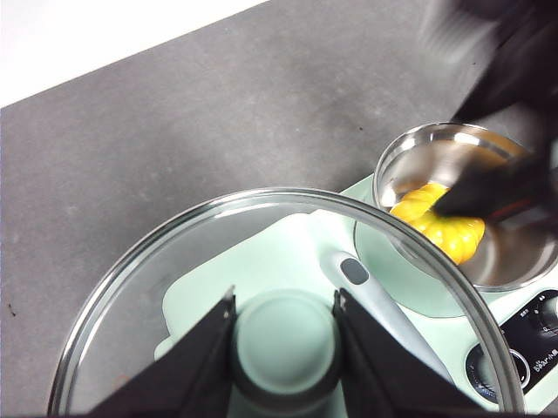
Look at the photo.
Determine whether the surface at (125, 195) is positioned at a distance of less than 300 millimetres from the camera. Reply YES or NO.

NO

What's the range from the camera to the surface at (47, 31)?

~480 millimetres

Can you tell how far the surface at (132, 119) is from the camera?

~526 millimetres

Of the surface at (318, 218) and the surface at (308, 161), which sits deeper in the scene?

The surface at (308, 161)

Length of the straight line joining the surface at (308, 161) and the surface at (47, 31)?

~354 millimetres

